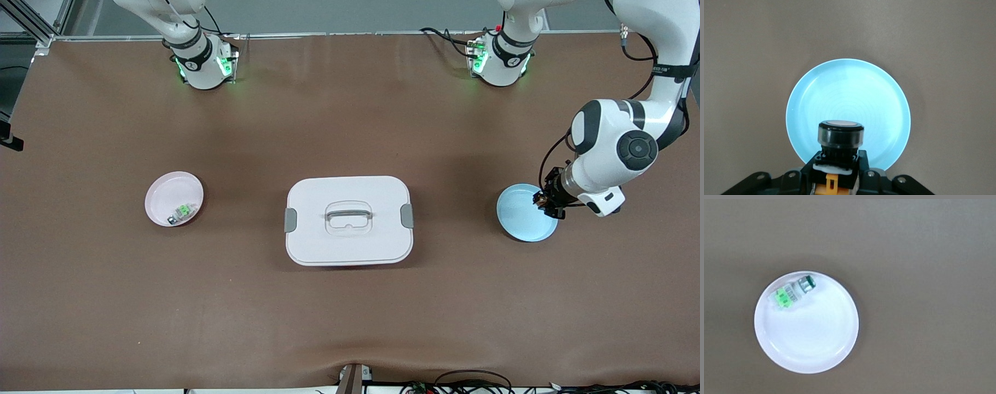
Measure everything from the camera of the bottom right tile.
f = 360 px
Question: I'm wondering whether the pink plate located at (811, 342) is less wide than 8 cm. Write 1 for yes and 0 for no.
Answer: 0

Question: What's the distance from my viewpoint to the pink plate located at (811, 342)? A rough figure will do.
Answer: 65 cm

